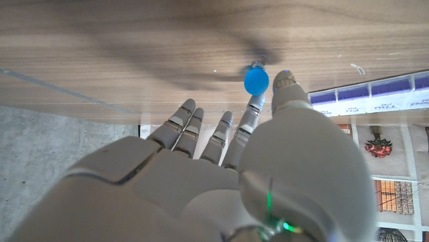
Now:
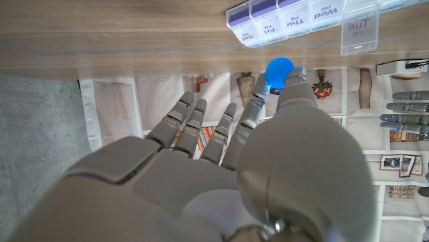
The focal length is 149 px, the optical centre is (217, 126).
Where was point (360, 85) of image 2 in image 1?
[427, 144]
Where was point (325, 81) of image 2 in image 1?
[382, 138]
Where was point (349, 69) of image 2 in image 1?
[411, 127]
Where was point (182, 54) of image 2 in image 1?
[241, 113]
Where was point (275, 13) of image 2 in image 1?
[364, 100]
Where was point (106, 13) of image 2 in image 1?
[204, 95]
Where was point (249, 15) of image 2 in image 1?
[335, 100]
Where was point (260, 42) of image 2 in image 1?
[335, 115]
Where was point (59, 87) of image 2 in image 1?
[122, 130]
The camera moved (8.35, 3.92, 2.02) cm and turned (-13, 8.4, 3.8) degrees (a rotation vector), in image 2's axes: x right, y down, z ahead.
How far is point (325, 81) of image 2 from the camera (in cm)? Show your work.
In image 1: (382, 138)
Lens distortion: small
Corrected for the turn = (382, 138) rotated by (13, -8.4, -3.8) degrees = (341, 96)
Shift in x = 341 - 325 = 16 px
Pixels from centre = 341 - 217 = 124 px
Depth = (focal length * move right - pixels from centre * move ahead) / shift = (149 * 8.35 - 124 * 2.02) / 16 = (1244.15 - 250.48) / 16 = 993.67 / 16 = 62.1 cm
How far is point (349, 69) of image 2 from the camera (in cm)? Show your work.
In image 1: (411, 127)
Lens distortion: small, but non-square pixels can throw off triangulation
Estimated depth: about 62.7 cm
